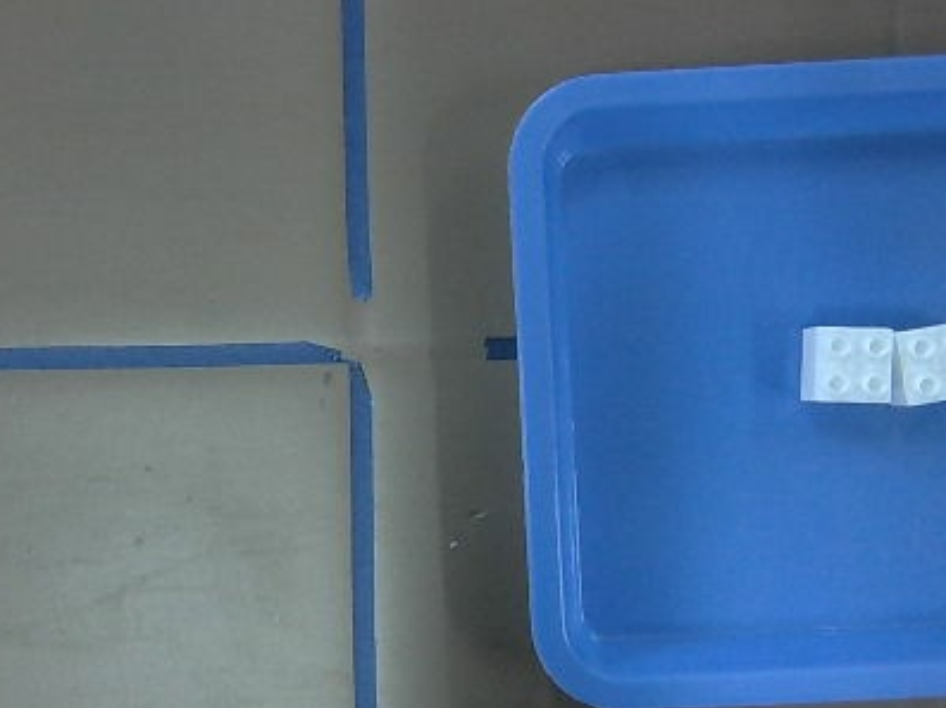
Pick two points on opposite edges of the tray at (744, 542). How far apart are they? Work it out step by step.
Real size ≈ 26.5 cm
Edges: (829, 63), (860, 697)
Size in pixels = √((860 - 829)² + (697 - 63)²) = 635 px
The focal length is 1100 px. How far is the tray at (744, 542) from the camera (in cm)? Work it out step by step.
Depth = focal length · real size / size in pixels = 1100 · 26.5 / 635 = 45.9 cm
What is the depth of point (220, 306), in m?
0.497
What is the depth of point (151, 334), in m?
0.499
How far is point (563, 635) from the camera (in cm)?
46.5
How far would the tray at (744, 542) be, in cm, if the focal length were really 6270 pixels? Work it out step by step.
Depth = focal length · real size / size in pixels = 6270 · 26.5 / 635 = 261.7 cm
